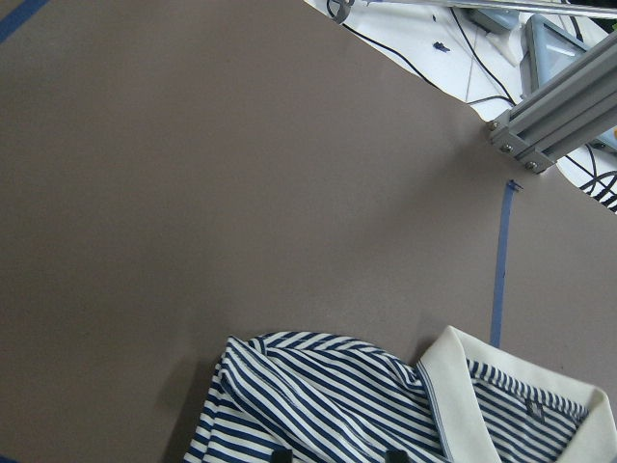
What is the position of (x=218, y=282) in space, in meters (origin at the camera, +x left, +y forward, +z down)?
(0.055, 0.271, 0.029)

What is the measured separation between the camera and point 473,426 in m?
0.293

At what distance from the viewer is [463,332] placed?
0.338 metres

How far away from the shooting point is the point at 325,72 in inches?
15.08

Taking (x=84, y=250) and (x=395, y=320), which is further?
(x=395, y=320)

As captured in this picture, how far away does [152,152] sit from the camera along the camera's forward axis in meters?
0.285

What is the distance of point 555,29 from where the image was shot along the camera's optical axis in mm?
814

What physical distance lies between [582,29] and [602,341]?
0.813 m

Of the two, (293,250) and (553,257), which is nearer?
(293,250)

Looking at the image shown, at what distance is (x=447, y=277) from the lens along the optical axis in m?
0.353

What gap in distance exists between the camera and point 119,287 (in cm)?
24.5

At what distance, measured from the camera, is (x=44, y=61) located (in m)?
0.278

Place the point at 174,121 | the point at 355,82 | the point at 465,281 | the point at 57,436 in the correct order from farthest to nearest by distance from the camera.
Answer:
the point at 355,82
the point at 465,281
the point at 174,121
the point at 57,436

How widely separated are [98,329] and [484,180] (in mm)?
345

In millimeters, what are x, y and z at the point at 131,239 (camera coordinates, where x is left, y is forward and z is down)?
(102, 258, 3)

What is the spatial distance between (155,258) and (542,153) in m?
0.368

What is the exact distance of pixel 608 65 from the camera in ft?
1.140

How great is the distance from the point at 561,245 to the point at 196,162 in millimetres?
351

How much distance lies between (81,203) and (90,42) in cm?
11.8

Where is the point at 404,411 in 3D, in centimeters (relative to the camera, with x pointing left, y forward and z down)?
(-6.1, 28.6, 11.3)

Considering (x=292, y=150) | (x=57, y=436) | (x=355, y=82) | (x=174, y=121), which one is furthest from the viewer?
(x=355, y=82)

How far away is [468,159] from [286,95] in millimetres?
184

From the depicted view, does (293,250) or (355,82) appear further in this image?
(355,82)
